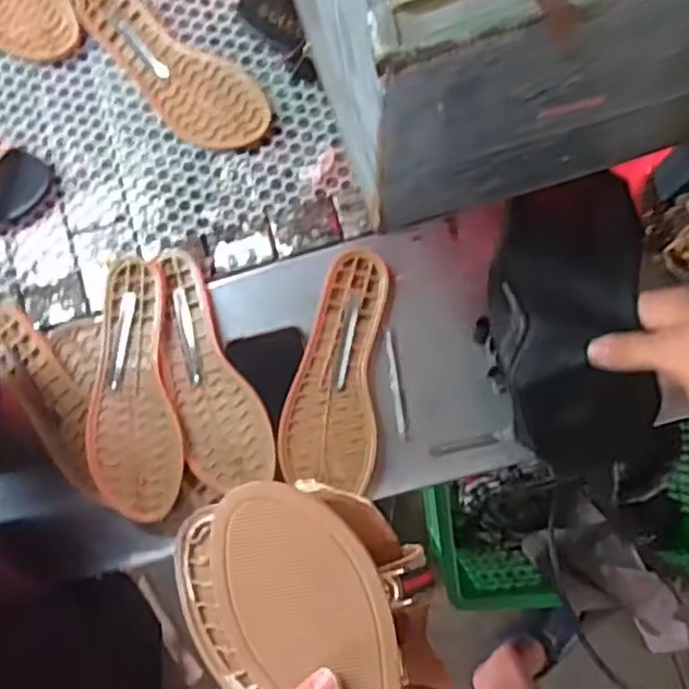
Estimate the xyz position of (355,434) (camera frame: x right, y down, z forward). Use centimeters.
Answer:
(1.0, 8.2, 63.1)

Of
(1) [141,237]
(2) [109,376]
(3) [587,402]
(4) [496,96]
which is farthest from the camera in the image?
(1) [141,237]

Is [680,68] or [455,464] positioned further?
[455,464]

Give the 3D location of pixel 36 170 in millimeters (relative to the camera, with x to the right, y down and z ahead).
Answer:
(-311, -175, 699)

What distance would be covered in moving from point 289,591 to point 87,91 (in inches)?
22.46

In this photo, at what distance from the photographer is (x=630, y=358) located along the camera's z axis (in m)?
0.466

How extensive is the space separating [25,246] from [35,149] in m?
0.101

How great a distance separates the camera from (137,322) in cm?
64.3

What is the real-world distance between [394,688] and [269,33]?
2.006 ft

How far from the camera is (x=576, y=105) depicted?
1.301ft

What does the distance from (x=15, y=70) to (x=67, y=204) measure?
0.499 ft

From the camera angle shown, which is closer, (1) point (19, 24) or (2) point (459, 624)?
(1) point (19, 24)

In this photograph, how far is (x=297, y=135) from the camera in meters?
0.700

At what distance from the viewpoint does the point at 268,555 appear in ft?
1.280

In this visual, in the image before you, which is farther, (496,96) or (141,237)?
(141,237)

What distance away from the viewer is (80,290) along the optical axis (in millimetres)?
698

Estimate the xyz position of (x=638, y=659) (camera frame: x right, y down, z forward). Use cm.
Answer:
(56.2, 60.4, 133.5)

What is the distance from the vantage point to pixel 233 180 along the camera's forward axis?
2.301ft

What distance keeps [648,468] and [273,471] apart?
0.924 meters

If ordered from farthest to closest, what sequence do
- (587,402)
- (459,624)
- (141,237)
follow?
(459,624) → (141,237) → (587,402)

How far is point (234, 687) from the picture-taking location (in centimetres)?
39.0

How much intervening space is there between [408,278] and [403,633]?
339 millimetres

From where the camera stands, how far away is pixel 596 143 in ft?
1.659
